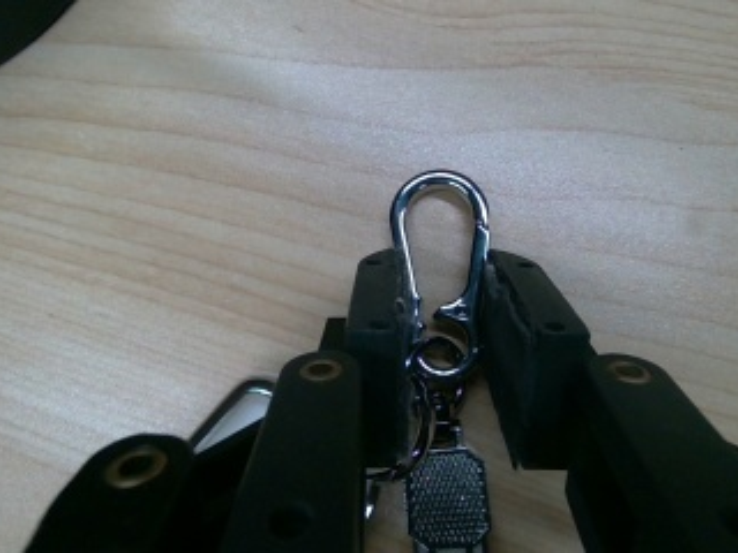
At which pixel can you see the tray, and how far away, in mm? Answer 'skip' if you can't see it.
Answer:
skip
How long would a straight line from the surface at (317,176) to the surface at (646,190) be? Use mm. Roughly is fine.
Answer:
75
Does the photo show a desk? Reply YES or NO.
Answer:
YES
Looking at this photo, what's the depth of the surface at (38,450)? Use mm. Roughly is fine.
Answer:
113
